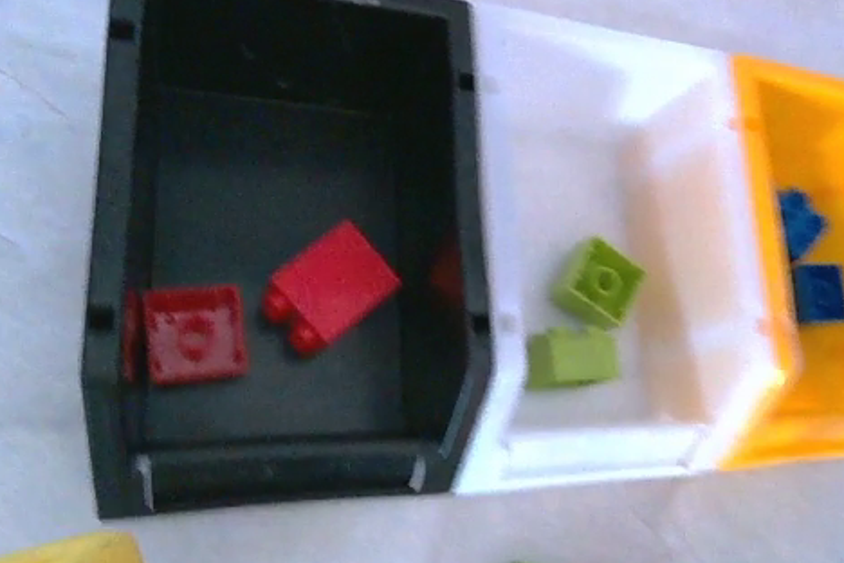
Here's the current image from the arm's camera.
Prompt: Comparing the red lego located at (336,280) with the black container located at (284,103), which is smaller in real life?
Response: the red lego

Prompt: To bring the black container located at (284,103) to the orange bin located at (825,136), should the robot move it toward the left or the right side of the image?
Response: right

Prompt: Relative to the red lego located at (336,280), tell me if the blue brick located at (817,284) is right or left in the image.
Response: right

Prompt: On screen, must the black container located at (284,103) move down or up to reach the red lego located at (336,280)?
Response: down

